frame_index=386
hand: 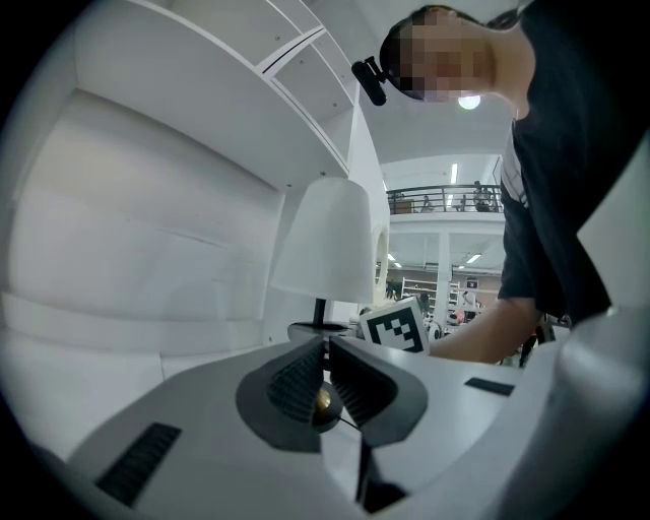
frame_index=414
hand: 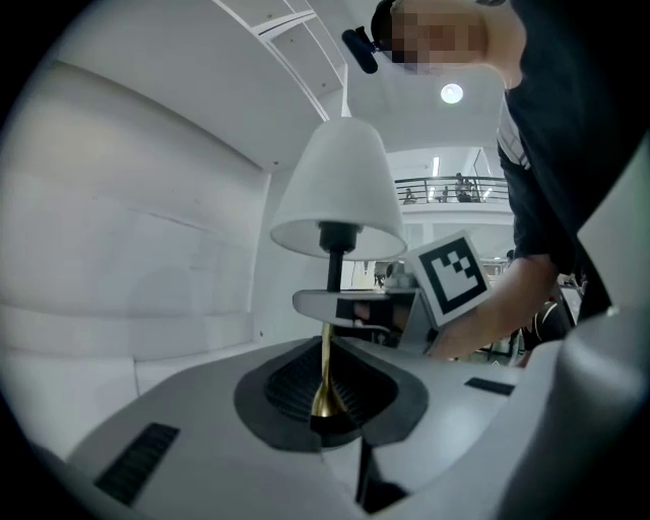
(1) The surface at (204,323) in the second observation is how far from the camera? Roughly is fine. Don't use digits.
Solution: one foot
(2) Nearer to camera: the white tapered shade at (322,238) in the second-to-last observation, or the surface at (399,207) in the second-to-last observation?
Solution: the white tapered shade at (322,238) in the second-to-last observation
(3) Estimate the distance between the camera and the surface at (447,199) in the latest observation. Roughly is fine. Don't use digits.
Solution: eleven feet
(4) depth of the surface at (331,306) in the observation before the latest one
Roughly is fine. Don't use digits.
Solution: one foot
